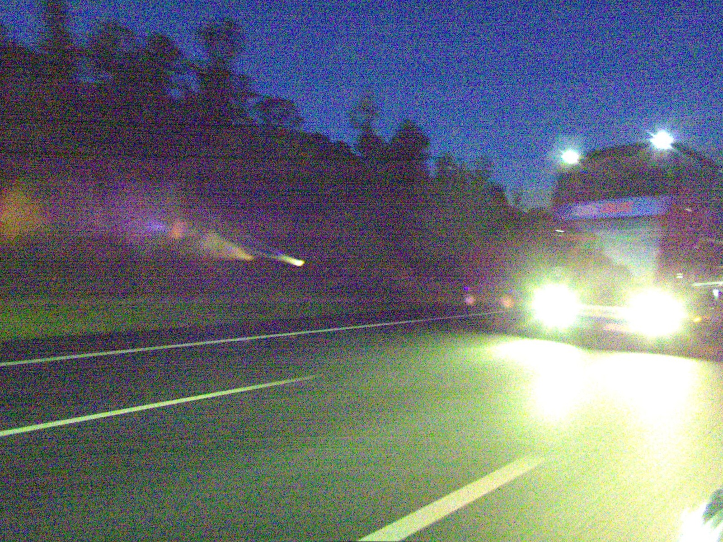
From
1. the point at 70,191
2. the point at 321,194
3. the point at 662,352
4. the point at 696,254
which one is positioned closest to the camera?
the point at 662,352

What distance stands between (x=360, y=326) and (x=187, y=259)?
879 cm

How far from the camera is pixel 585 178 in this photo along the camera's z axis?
1072 cm

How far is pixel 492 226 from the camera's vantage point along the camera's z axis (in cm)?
3695

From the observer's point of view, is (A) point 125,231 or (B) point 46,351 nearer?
(B) point 46,351

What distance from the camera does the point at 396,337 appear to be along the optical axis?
9897 millimetres

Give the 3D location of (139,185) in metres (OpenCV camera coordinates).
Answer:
(-11.02, -4.11, 22.52)

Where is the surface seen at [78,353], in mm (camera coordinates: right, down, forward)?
(-4999, 1412, 8069)

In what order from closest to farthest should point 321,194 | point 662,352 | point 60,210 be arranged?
point 662,352 < point 60,210 < point 321,194

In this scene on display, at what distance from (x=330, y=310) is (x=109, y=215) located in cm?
985

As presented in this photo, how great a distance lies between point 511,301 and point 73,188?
20.3 meters

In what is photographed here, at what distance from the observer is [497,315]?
14445mm

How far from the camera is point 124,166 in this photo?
905 inches

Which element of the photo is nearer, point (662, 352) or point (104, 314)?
point (662, 352)

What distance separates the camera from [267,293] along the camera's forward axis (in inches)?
599

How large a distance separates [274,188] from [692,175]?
20.3 metres

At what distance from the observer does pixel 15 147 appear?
815 inches

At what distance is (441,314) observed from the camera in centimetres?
1500

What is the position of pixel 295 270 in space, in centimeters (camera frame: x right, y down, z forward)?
(-285, -1, 1959)

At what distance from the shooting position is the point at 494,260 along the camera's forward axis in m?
29.8

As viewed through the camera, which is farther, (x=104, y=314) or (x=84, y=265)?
(x=84, y=265)

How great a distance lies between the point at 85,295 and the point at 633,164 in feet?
49.3

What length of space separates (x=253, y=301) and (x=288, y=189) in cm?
1141
